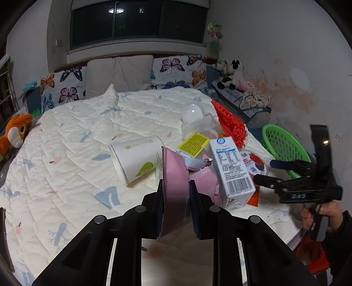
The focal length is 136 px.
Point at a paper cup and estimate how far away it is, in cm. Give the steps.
Position in the image: (135, 156)
Opposite edges: (135, 139), (142, 176)
Size in pixels = √((142 - 135)² + (176 - 139)²) = 38 px
Physical size ≈ 6.0 cm
Distance from the camera = focal length × physical size / size in pixels = 136 × 6.0 / 38 = 21.5 cm
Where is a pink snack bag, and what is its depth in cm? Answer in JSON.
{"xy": [176, 175], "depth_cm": 11.2}
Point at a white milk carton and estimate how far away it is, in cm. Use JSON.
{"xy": [231, 172], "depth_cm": 17.0}
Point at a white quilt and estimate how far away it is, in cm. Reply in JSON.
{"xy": [76, 136], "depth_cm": 29.4}
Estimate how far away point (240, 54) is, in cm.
111.1
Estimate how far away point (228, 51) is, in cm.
123.6
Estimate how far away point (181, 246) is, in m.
0.153
